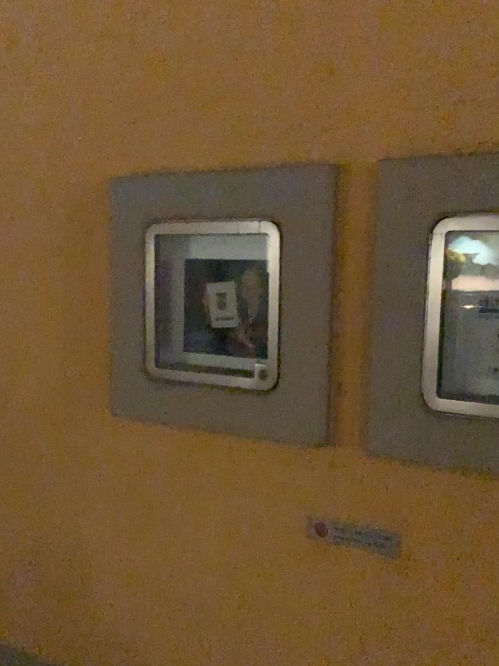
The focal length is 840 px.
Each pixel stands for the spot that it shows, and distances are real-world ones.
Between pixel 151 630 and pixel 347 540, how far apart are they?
759mm

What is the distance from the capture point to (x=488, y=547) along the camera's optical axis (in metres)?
1.95

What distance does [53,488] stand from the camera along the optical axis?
8.80ft

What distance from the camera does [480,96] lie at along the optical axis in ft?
6.19

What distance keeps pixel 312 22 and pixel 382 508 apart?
1198 mm

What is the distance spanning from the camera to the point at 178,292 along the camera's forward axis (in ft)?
7.87

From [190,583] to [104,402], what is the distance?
0.59 m

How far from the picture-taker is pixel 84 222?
2.51 m

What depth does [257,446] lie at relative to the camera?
7.39 feet

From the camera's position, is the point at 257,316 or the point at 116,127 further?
the point at 116,127

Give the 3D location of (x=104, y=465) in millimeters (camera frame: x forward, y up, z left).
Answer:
(2564, -408, 447)

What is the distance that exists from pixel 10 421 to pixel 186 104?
120cm

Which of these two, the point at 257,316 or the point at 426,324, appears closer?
the point at 426,324

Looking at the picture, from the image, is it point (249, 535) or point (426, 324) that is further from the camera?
point (249, 535)

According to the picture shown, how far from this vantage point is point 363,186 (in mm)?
2049

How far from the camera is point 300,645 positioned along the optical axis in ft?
7.35

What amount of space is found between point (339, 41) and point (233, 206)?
465 millimetres

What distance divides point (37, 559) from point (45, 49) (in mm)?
1625

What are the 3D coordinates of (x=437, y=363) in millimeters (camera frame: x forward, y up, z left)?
(2017, -72, -443)

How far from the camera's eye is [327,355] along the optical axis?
6.94ft

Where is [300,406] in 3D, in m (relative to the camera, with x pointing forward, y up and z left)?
(2.13, -0.19, -0.13)

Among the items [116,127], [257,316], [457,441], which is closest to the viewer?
[457,441]

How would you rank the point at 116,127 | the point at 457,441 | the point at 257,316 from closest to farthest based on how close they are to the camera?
the point at 457,441 < the point at 257,316 < the point at 116,127
